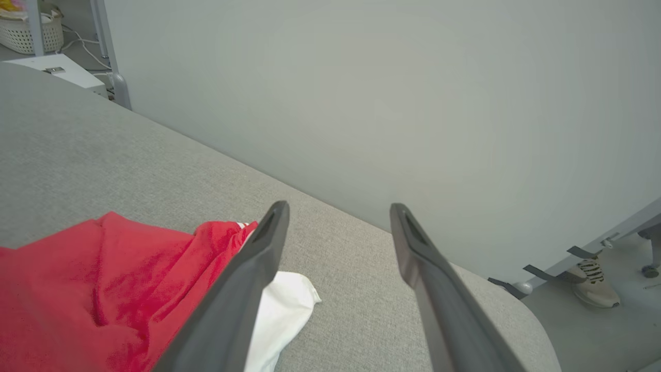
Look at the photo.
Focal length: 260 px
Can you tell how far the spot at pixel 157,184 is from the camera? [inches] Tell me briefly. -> The spot at pixel 157,184 is at a depth of 12.4 in.
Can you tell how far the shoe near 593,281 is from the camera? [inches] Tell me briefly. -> The shoe near 593,281 is at a depth of 34.9 in.
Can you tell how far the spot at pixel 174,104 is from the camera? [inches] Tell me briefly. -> The spot at pixel 174,104 is at a depth of 26.0 in.
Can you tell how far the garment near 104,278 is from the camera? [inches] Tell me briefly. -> The garment near 104,278 is at a depth of 6.5 in.
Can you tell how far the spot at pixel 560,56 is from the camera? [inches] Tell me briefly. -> The spot at pixel 560,56 is at a depth of 13.0 in.
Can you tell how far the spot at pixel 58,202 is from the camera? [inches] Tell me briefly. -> The spot at pixel 58,202 is at a depth of 10.1 in.
